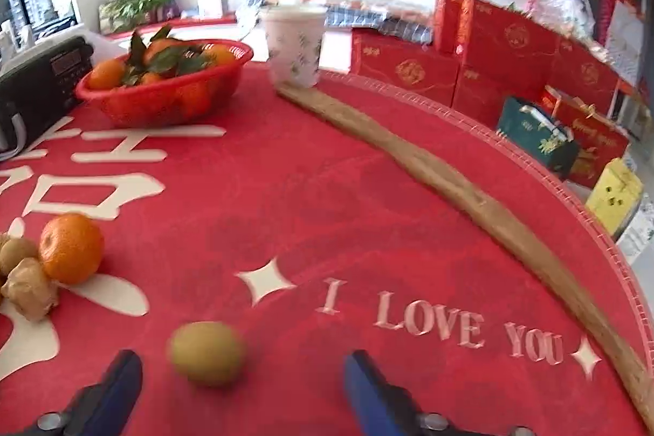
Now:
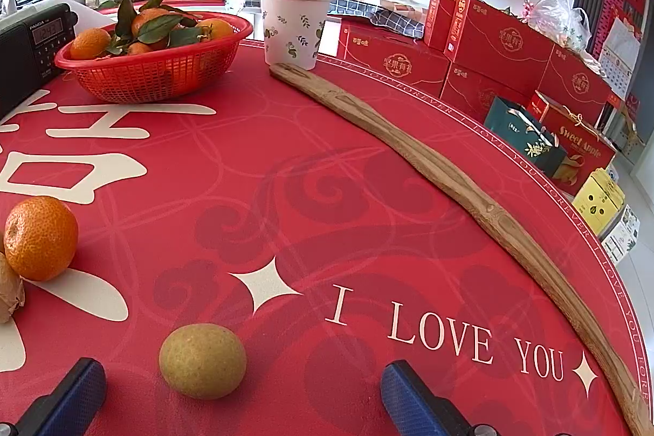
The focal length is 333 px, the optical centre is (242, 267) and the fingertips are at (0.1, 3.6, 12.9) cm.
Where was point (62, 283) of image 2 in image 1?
[91, 286]
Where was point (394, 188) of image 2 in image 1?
[389, 191]
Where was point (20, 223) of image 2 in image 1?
[54, 235]
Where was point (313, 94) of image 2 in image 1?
[314, 109]
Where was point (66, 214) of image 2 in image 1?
[93, 228]
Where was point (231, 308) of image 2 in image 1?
[236, 301]
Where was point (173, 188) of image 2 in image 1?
[187, 202]
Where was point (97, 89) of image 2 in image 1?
[116, 116]
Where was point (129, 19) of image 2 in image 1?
[140, 52]
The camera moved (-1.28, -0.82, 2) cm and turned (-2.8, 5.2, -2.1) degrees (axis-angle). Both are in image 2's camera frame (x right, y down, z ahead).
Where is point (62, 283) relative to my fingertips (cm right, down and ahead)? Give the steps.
In image 1: (91, 286)
Lens distortion: large, but it mostly cancels out here
With the camera's turn undone = (91, 286) rotated by (2.8, -5.2, 2.1) degrees = (53, 264)
Disparity in y = 264 - 283 = -19 px
Pixels from centre = 264 - 267 = -3 px
Depth = (focal length * move down - pixels from centre * move ahead) / disparity = (333 * (-0.82) - (-3) * 2) / (-19) = (-273.06 - (-6)) / (-19) = -267.06 / (-19) = 14.1 cm
Right of the camera ~ -8.5 cm
Down from the camera ~ 0.8 cm
From the fingertips = (right, down, depth) - fingertips = (-8.5, 0.8, 14.1) - (0.1, 3.6, 12.9) = (-8.6, -2.8, 1.2) cm
Between the fingers? no
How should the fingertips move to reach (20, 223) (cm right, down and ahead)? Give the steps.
In image 1: (54, 235)
Lens distortion: too large to triangulate
Depth by eye ~ 11.5 cm
Right of the camera ~ -9.2 cm
Down from the camera ~ -1.8 cm
From the fingertips = (right, down, depth) - fingertips = (-9.2, -1.8, 11.5) - (0.1, 3.6, 12.9) = (-9.3, -5.4, -1.4) cm
Between the fingers? no
